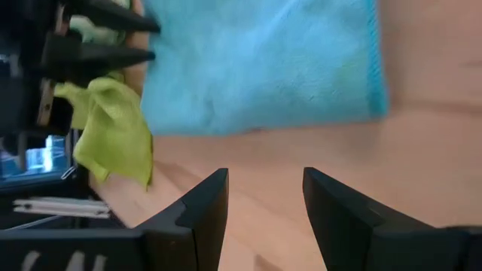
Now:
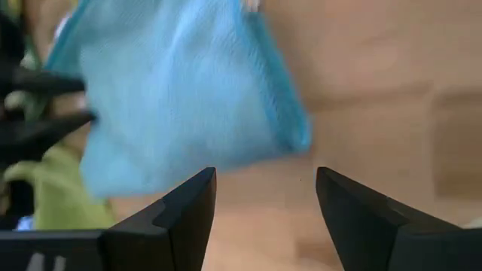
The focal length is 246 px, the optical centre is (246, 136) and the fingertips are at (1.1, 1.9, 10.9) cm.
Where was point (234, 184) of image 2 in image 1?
[298, 137]
